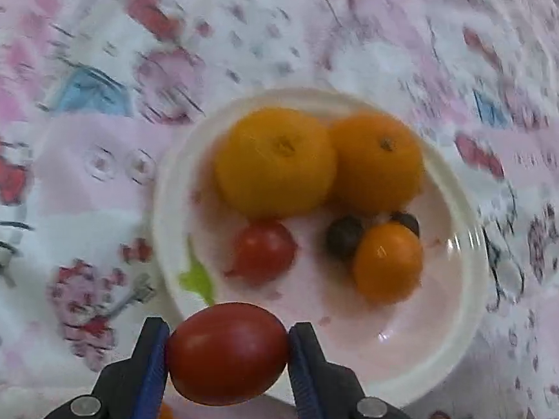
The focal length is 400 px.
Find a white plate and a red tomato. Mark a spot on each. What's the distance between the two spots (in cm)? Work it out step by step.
White plate: pixel (470, 231), depth ≈ 21.9 cm
Red tomato: pixel (228, 355), depth ≈ 10.8 cm
Offset in the image plane ≈ 15.9 cm
Depth offset = 21.9 − 10.8 = 11.1 cm
Total distance = √(offset in the image plane² + depth offset²) = √(15.9² + 11.1²) = 19.4 cm
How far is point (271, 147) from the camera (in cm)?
18.5
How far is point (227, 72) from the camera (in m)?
0.25
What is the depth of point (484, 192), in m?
0.24
